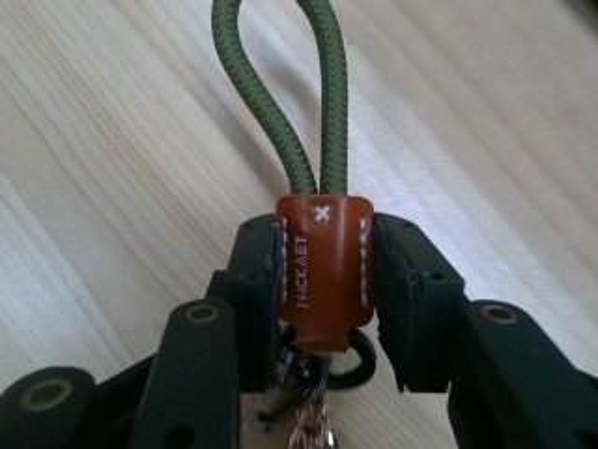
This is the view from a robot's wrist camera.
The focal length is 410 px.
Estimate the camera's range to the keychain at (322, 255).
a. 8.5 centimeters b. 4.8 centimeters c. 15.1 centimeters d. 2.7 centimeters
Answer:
a. 8.5 centimeters
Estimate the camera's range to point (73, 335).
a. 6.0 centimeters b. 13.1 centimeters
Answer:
b. 13.1 centimeters
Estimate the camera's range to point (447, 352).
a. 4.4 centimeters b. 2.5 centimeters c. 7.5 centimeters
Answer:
c. 7.5 centimeters
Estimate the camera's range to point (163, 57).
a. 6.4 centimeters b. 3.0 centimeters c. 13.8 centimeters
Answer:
c. 13.8 centimeters
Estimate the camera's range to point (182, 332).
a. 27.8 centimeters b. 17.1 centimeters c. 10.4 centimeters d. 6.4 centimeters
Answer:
d. 6.4 centimeters
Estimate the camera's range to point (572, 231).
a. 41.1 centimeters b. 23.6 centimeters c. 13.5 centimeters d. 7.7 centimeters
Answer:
c. 13.5 centimeters
